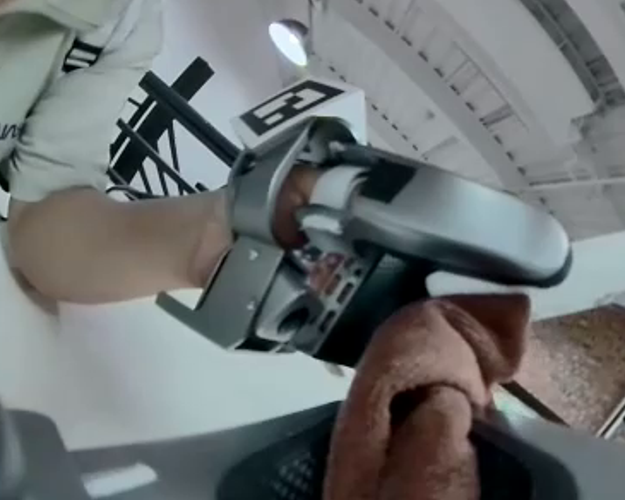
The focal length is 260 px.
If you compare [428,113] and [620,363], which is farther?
[428,113]

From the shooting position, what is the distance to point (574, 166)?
1.34 m

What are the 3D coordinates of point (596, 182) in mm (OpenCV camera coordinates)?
(2151, -636, 1211)

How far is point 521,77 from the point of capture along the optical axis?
125.8 cm

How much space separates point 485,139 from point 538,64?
1.42 meters

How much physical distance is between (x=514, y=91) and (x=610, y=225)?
153.2 centimetres

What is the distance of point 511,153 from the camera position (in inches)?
90.70

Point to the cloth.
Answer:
(416, 415)

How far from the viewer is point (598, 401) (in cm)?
108.8

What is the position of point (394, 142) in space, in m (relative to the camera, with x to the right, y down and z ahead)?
(1.346, -1.922, 4.269)

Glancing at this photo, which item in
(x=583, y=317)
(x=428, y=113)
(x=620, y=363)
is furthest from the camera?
(x=428, y=113)

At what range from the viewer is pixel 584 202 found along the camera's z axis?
1.70 meters

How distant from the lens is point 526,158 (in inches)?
84.30

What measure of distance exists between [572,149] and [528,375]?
7.930 feet

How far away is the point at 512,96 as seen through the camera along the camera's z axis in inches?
59.70

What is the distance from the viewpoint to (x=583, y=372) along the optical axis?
4.571 ft

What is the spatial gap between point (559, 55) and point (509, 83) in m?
0.57

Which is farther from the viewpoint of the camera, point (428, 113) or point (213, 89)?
point (213, 89)
